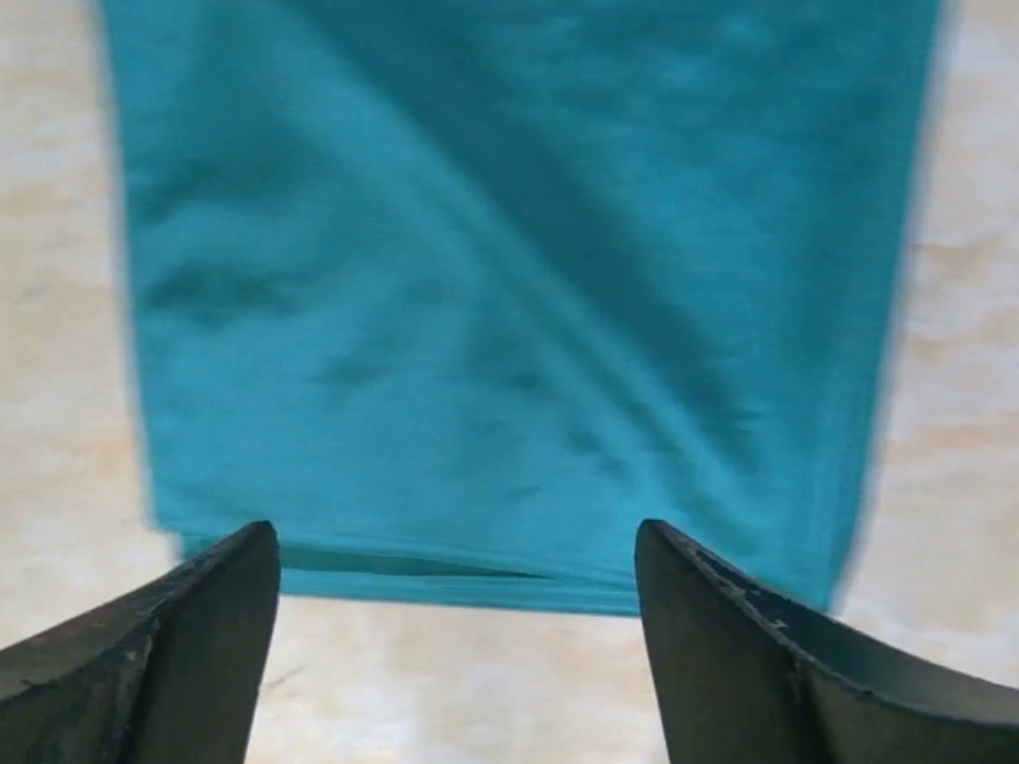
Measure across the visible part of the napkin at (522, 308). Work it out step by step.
Actual size ≈ 25.1 cm
Endpoints: (130, 308), (895, 308)
Apparent size = 895 − 130 = 765 px
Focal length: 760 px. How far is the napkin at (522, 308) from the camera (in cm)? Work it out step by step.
Distance = focal length × actual size / apparent size = 760 × 25.1 / 765 = 24.9 cm
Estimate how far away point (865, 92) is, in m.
0.21
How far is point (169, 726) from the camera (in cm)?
9.3
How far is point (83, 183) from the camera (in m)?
0.26
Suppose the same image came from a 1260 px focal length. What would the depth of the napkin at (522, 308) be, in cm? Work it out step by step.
Distance = focal length × actual size / apparent size = 1260 × 25.1 / 765 = 41.3 cm
